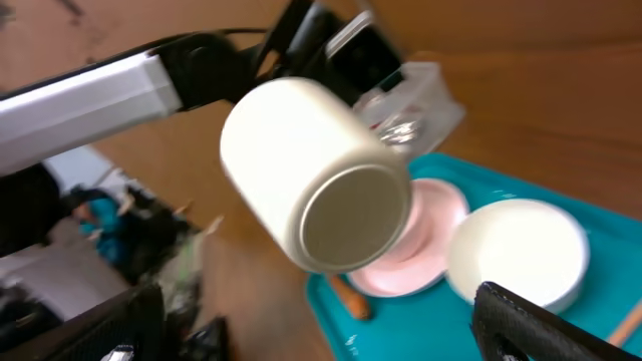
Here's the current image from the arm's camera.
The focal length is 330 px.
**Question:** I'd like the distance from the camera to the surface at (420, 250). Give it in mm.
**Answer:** 419 millimeters

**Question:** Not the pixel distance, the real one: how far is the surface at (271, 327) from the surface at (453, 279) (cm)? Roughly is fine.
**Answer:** 31 centimeters

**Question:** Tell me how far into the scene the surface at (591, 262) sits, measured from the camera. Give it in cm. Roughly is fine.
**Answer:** 29 centimeters

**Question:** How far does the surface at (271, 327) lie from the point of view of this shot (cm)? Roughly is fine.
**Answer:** 51 centimeters

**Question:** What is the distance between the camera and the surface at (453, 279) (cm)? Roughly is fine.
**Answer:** 32 centimeters

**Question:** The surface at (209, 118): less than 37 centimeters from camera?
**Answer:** no

